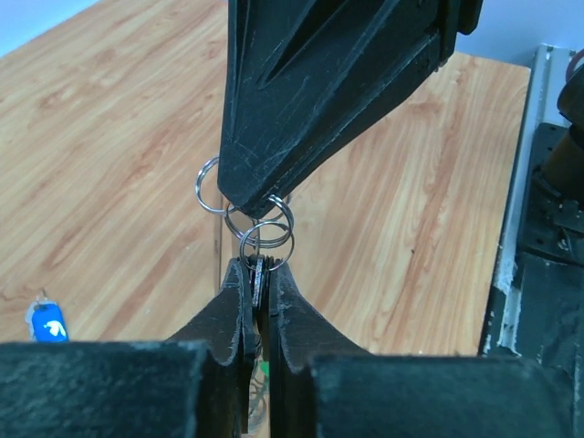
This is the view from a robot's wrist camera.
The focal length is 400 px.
Input: So how far away from us is the surface at column 242, row 113 in this picture?
1) 0.37 m 2) 0.21 m 3) 0.12 m
Output: 3
Input: Depth comparison between the surface at column 531, row 258 and the surface at column 270, row 177: which is farther?
1) the surface at column 270, row 177 2) the surface at column 531, row 258
Output: 2
Input: Which has the lower depth value, the surface at column 574, row 318 or the surface at column 115, row 188?
1) the surface at column 115, row 188 2) the surface at column 574, row 318
Output: 2
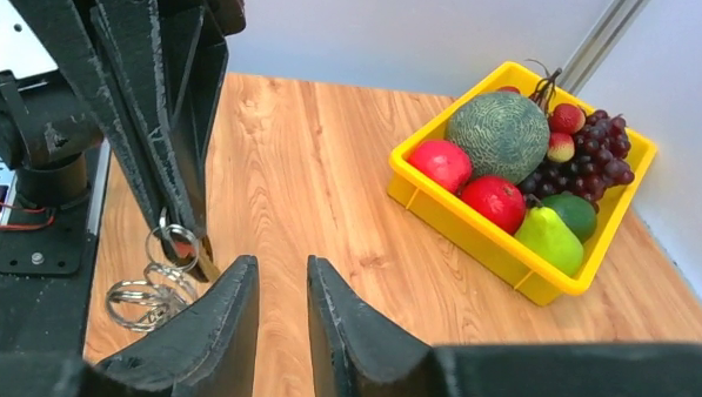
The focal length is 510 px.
Input: So how far away from us is the surface at column 421, row 210 in this picture?
1) 1.17 m 2) 0.61 m 3) 0.32 m 4) 2.25 m
Output: 2
Input: Depth comparison between the surface at column 389, row 254 and the surface at column 17, row 114: which is farther?
1) the surface at column 17, row 114 2) the surface at column 389, row 254
Output: 2
Input: Which has the lower depth value, the surface at column 402, row 310 or the surface at column 128, row 150?
1) the surface at column 402, row 310 2) the surface at column 128, row 150
Output: 2
